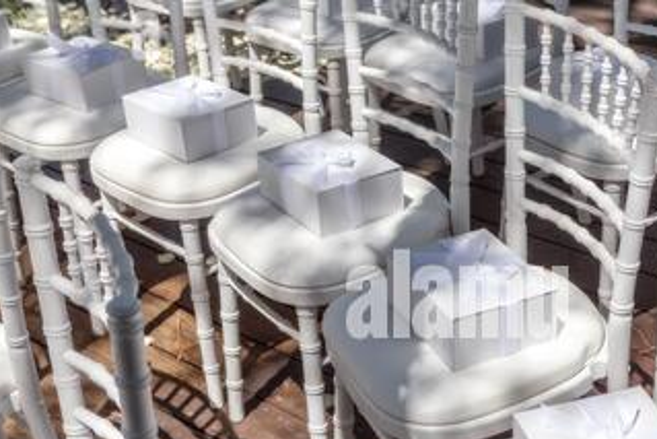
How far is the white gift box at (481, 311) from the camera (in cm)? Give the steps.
Opposite edges: (409, 299), (568, 299)
True size ≈ 23.4 cm
Size in the image = 568 - 409 = 159 px
Focal length ≈ 1180 px
Depth = focal length · true size / size in the image = 1180 · 23.4 / 159 = 173.7 cm
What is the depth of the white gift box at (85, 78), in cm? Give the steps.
Opposite edges: (25, 73), (147, 73)
True size ≈ 26.0 cm
Size in the image = 147 - 25 = 122 px
Depth = focal length · true size / size in the image = 1180 · 26.0 / 122 = 251.5 cm
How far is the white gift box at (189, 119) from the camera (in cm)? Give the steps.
Opposite edges: (130, 135), (252, 98)
True size ≈ 24.6 cm
Size in the image = √((252 - 130)² + (135 - 98)²) = 127 px
Depth = focal length · true size / size in the image = 1180 · 24.6 / 127 = 228.6 cm
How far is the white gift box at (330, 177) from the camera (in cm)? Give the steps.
Opposite edges: (259, 184), (402, 184)
True size ≈ 24.6 cm
Size in the image = 402 - 259 = 143 px
Depth = focal length · true size / size in the image = 1180 · 24.6 / 143 = 203.0 cm
